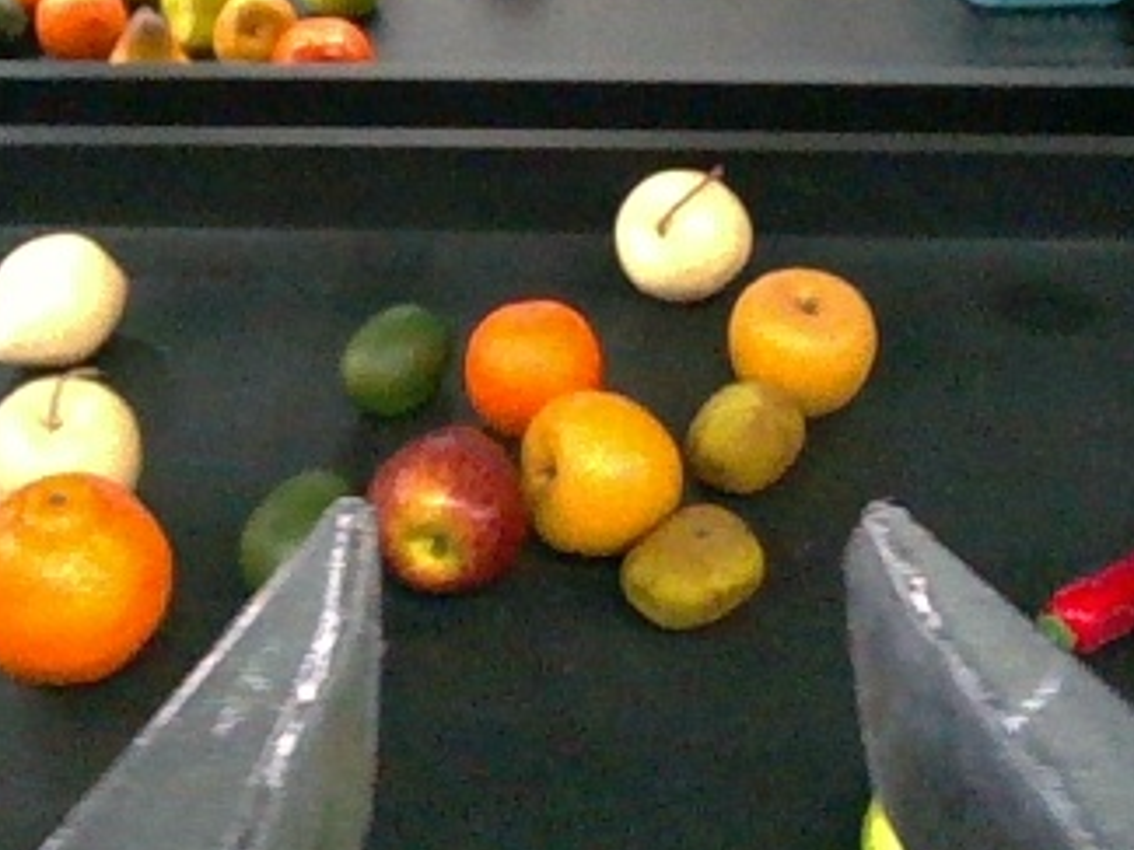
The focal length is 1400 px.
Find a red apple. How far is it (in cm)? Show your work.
Pixel: (446, 491)
Edge pixels: (430, 435), (471, 590)
Size in pixels = sqrt((471 - 430)^2 + (590 - 435)^2) = 160 px
Actual size: about 7.9 cm
Depth = focal length * actual size / size in pixels = 1400 * 7.9 / 160 = 69.1 cm
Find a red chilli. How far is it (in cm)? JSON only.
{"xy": [1107, 603], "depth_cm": 66.3}
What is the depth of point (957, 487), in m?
0.763
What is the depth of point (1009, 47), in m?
1.227
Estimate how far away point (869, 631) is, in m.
0.094
